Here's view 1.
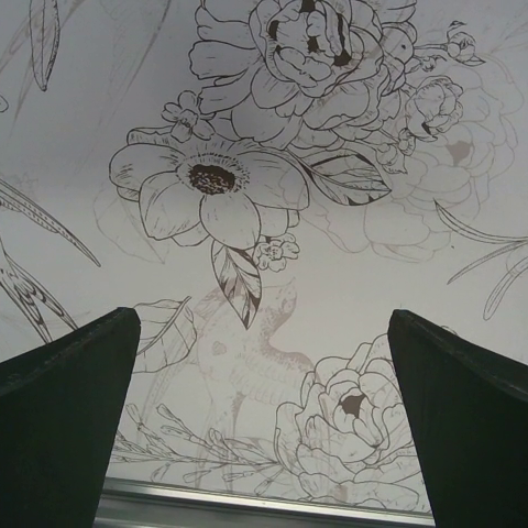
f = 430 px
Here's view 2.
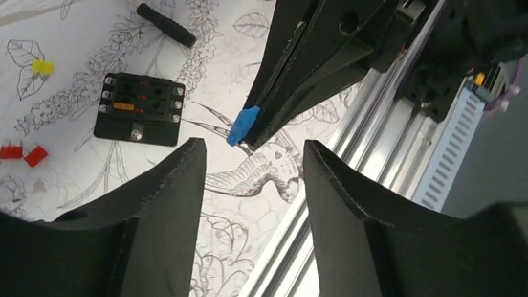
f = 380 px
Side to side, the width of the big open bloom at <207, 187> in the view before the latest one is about 5.1cm.
